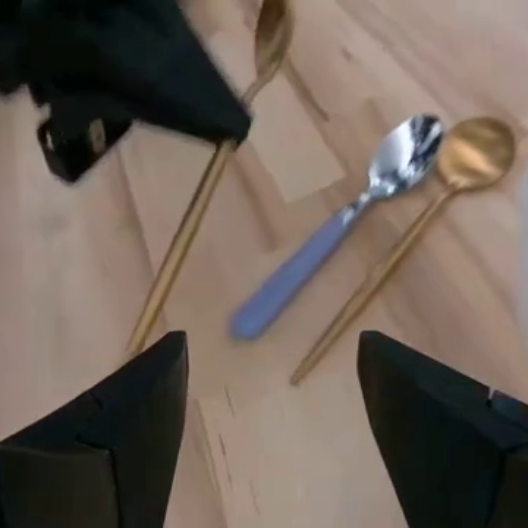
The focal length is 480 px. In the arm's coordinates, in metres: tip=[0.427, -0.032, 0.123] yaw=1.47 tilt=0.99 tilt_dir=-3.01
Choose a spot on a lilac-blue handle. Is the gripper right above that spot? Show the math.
Lilac-blue handle: at (257, 314)
Where the gripper would land: (354, 460)
Gap right in the image ≈ -0.040 m
Gap up in the image ≈ 0.074 m
Image right, in the arm's axes = (cos(yaw), sin(yaw)) = (cos(1.47), sin(1.47)) = (0.101, 0.995)
Image up, in the arm's axes = (-sin(yaw), cos(yaw)) = (-0.995, 0.101)
Move = gap right * image right + gap up * image up = -0.040 * (0.101, 0.995) + 0.074 * (-0.995, 0.101) = (-0.078, -0.032) m
Goal = tip + move = (0.427, -0.032) + (-0.078, -0.032) = (0.349, -0.064) m
Distance to move = sqrt((-0.078)^2 + (-0.032)^2) = 0.084 m
Lined up (within 0.02 m)? 0.084 >= 0.02, so no
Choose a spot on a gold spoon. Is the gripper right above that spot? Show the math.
Gold spoon: at (478, 144)
Where the gripper would land: (354, 460)
Gap right in the image ≈ 0.088 m
Gap up in the image ≈ 0.148 m
Image right, in the arm's axes = (cos(yaw), sin(yaw)) = (cos(1.47), sin(1.47)) = (0.101, 0.995)
Image up, in the arm's axes = (-sin(yaw), cos(yaw)) = (-0.995, 0.101)
Move = gap right * image right + gap up * image up = 0.088 * (0.101, 0.995) + 0.148 * (-0.995, 0.101) = (-0.138, 0.103) m
Goal = tip + move = (0.427, -0.032) + (-0.138, 0.103) = (0.289, 0.071) m
Distance to move = sqrt((-0.138)^2 + 0.103^2) = 0.172 m
Lined up (within 0.02 m)? 0.172 >= 0.02, so no
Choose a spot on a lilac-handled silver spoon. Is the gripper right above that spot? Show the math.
Lilac-handled silver spoon: at (404, 160)
Where the gripper would land: (354, 460)
Gap right in the image ≈ 0.049 m
Gap up in the image ≈ 0.149 m
Image right, in the arm's axes = (cos(yaw), sin(yaw)) = (cos(1.47), sin(1.47)) = (0.101, 0.995)
Image up, in the arm's axes = (-sin(yaw), cos(yaw)) = (-0.995, 0.101)
Move = gap right * image right + gap up * image up = 0.049 * (0.101, 0.995) + 0.149 * (-0.995, 0.101) = (-0.143, 0.064) m
Goal = tip + move = (0.427, -0.032) + (-0.143, 0.064) = (0.284, 0.032) m
Distance to move = sqrt((-0.143)^2 + 0.064^2) = 0.157 m
Lined up (within 0.02 m)? 0.157 >= 0.02, so no
